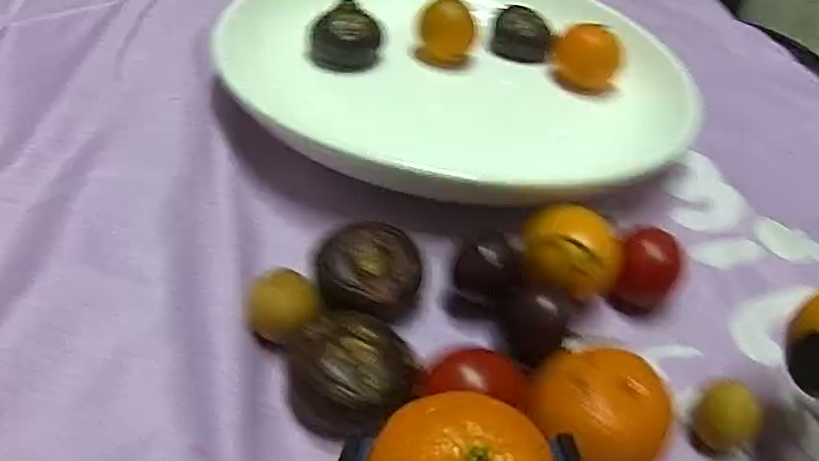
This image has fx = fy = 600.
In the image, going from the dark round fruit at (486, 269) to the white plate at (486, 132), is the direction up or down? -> up
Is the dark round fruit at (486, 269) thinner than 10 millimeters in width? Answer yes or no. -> no
